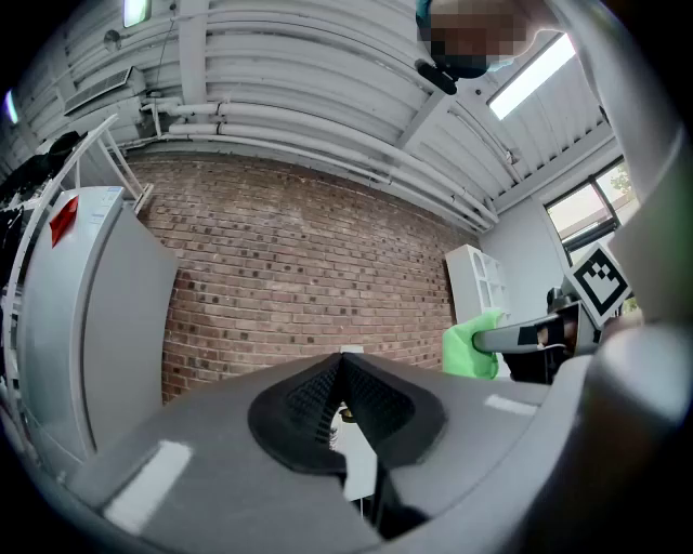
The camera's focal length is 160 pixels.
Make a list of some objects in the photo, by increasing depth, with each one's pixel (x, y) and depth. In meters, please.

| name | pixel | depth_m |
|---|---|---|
| green cloth | [460, 357] | 0.168 |
| white cube shelf | [479, 286] | 1.238 |

